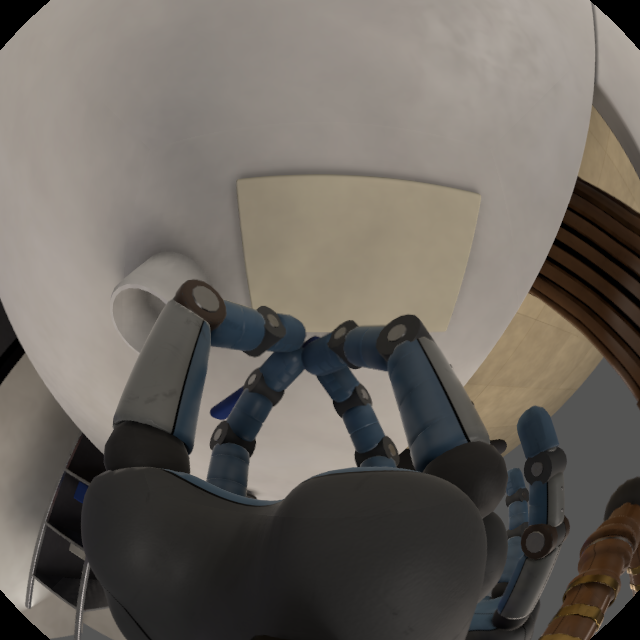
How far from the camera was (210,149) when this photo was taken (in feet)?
0.545

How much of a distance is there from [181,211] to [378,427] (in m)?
0.243

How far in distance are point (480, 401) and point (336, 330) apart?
205.1 centimetres

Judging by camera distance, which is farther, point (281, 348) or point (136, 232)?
point (136, 232)

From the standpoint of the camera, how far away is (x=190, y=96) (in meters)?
0.134

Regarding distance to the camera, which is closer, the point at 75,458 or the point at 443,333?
the point at 443,333

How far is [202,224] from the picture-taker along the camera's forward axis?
0.206m

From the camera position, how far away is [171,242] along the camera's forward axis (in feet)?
0.705

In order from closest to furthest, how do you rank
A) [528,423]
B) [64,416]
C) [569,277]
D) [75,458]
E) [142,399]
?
[142,399]
[528,423]
[569,277]
[75,458]
[64,416]

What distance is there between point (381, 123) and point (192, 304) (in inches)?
7.66

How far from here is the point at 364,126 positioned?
0.158 metres

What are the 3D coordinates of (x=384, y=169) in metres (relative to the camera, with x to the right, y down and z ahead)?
(0.054, -0.125, 0.180)

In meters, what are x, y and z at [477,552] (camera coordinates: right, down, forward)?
(0.022, 0.033, 0.020)

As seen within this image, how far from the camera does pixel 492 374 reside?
1.448 meters

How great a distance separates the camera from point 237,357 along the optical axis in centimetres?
30.4

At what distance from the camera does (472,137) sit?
0.153 meters

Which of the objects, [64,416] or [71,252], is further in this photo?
[64,416]

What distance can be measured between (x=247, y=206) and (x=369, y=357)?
0.163m

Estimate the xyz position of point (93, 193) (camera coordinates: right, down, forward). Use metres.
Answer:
(-0.249, -0.139, 0.172)

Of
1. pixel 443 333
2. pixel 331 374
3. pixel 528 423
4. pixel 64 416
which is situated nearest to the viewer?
pixel 528 423

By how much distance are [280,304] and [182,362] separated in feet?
0.618

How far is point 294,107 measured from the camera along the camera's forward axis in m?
0.149

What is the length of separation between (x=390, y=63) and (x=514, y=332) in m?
1.615
